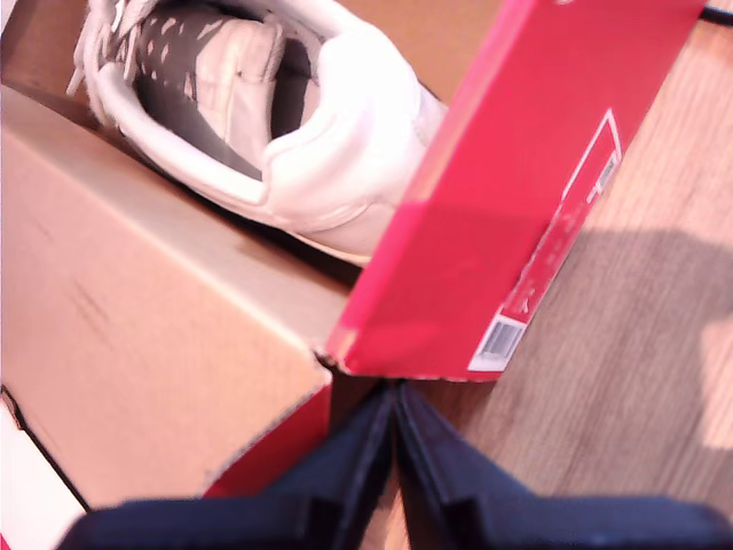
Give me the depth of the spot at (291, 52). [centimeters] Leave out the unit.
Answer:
22.8
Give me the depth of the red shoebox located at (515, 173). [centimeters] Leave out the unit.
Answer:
12.6
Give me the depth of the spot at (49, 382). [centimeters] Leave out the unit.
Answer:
24.8
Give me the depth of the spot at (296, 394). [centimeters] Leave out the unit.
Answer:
11.3
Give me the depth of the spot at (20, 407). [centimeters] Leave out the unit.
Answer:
31.6
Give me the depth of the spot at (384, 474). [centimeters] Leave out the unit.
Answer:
11.2
